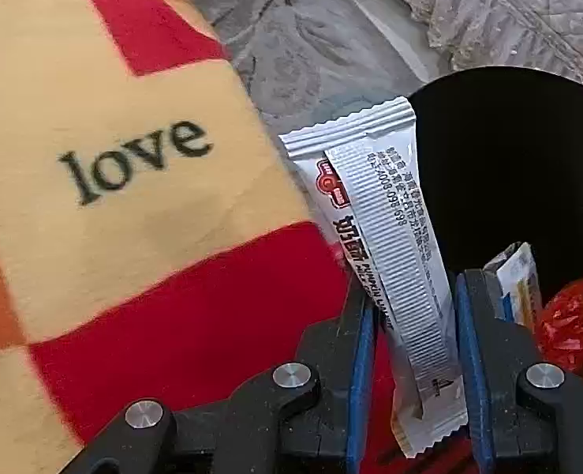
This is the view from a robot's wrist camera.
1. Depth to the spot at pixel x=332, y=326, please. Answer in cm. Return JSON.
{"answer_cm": 10.0}
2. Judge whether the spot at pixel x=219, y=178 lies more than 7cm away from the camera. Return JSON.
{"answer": true}
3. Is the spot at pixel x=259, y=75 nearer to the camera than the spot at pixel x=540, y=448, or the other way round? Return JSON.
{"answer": "spot at pixel x=540, y=448"}
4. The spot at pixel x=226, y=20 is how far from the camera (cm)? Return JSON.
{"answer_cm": 91.2}
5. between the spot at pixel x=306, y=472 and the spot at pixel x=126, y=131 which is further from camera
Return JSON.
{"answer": "spot at pixel x=126, y=131"}
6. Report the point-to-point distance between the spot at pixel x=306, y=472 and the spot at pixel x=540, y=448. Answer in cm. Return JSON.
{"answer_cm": 3.8}
